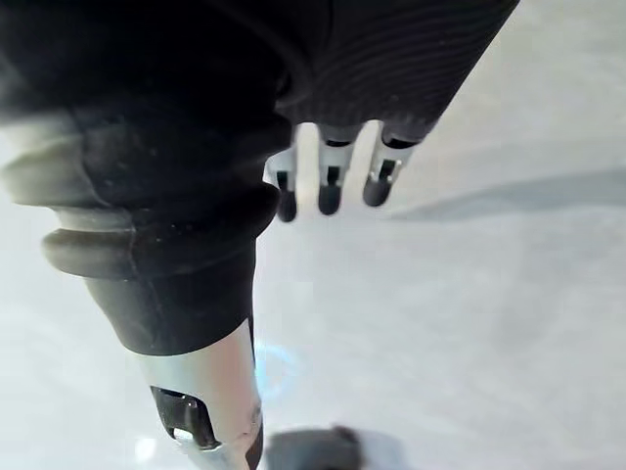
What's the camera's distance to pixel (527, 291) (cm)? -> 18.4 centimetres
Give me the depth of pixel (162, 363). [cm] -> 6.9 centimetres
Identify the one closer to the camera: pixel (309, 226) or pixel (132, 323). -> pixel (132, 323)
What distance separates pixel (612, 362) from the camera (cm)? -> 17.5 centimetres
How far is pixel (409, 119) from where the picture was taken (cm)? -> 9.5 centimetres
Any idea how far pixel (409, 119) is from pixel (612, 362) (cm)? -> 20.4 centimetres
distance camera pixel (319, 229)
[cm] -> 20.8 centimetres
